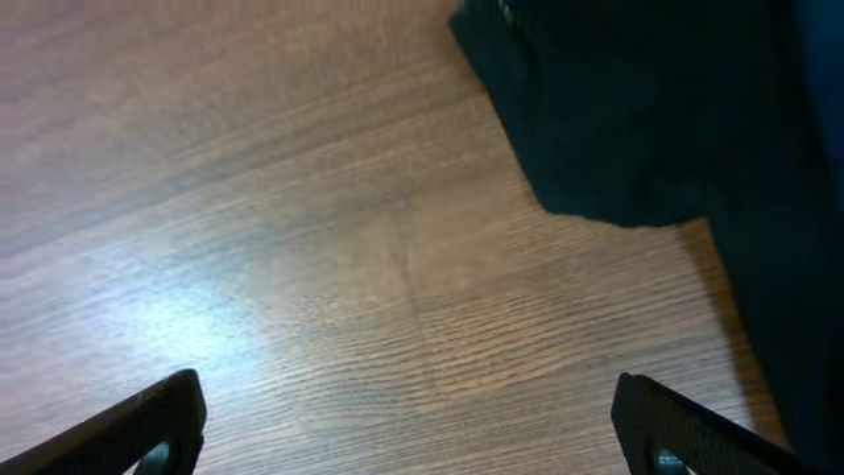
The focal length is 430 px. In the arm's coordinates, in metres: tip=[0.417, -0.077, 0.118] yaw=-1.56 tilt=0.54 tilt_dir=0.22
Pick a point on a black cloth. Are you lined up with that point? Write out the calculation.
Black cloth: pixel (646, 87)
Where the gripper would land: (448, 330)
Offset right in the picture ≈ 0.092 m
Offset up in the picture ≈ 0.112 m
Picture right, in the arm's axes = (cos(yaw), sin(yaw)) = (cos(-1.56), sin(-1.56)) = (0.011, -1.000)
Picture up, in the arm's axes = (-sin(yaw), cos(yaw)) = (1.000, 0.011)
Move = offset right · picture right + offset up · picture up = 0.092 · (0.011, -1.000) + 0.112 · (1.000, 0.011) = (0.113, -0.091) m
Target = tip + move = (0.417, -0.077) + (0.113, -0.091) = (0.530, -0.168) m
Distance to move = √(0.113² + (-0.091)²) = 0.145 m
Lined up (within 0.02 m)? 0.145 ≥ 0.02, so no
